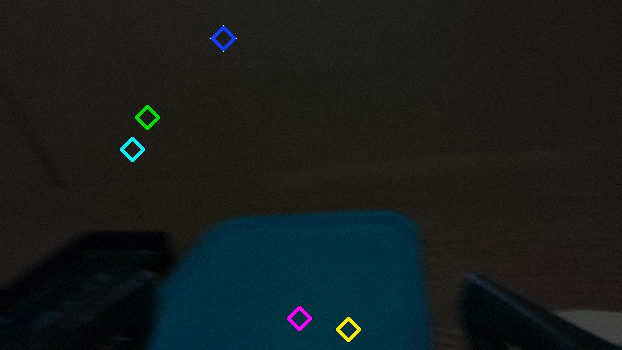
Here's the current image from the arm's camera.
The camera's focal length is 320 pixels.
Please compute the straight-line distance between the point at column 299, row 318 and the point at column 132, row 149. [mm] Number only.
665

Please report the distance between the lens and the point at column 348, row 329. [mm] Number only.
287

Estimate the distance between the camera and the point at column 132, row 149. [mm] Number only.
778

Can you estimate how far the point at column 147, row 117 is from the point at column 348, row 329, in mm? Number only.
656

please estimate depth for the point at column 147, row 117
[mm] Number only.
722

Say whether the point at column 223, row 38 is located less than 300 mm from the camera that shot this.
no

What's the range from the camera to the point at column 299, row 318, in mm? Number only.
310

